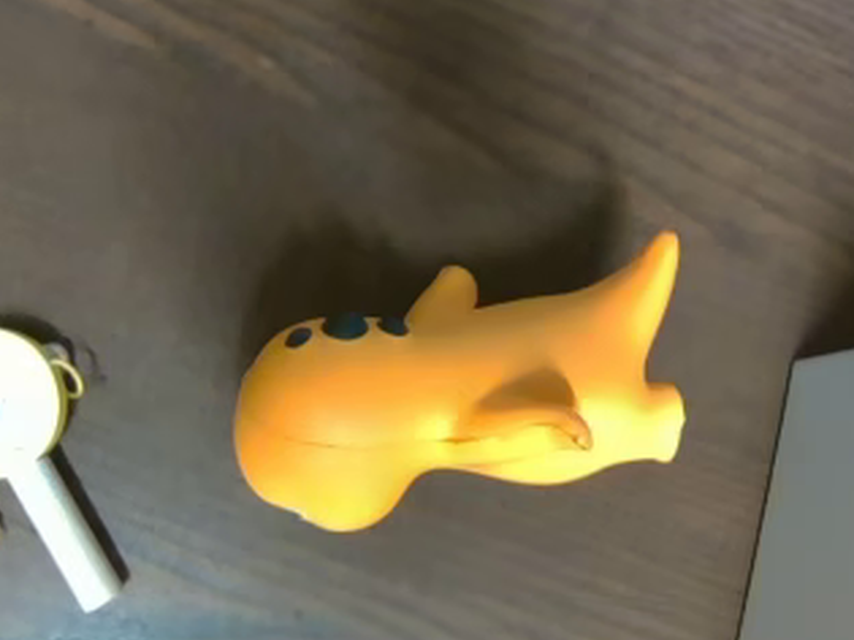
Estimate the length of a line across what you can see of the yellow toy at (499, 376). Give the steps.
Physical span ≈ 13.1 cm
Opposite edges: (235, 435), (651, 343)
Span in the image = √((651 − 235)² + (435 − 343)²) = 426 px
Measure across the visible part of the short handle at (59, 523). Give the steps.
Physical span ≈ 5.0 cm
Opposite edges: (30, 471), (104, 600)
Span in the image = √((104 − 30)² + (600 − 471)²) = 149 px
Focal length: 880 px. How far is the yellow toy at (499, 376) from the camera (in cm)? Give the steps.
Depth = focal length × physical span ÷ span in the image = 880 × 13.1 ÷ 426 = 27.1 cm
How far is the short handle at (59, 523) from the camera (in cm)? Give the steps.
Depth = focal length × physical span ÷ span in the image = 880 × 5.0 ÷ 149 = 29.5 cm
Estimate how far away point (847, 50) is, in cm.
35.3
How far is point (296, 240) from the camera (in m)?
0.32
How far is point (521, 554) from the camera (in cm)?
32.1
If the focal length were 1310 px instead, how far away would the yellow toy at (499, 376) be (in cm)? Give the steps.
Depth = focal length × physical span ÷ span in the image = 1310 × 13.1 ÷ 426 = 40.3 cm
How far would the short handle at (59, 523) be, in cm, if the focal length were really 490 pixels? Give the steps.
Depth = focal length × physical span ÷ span in the image = 490 × 5.0 ÷ 149 = 16.4 cm
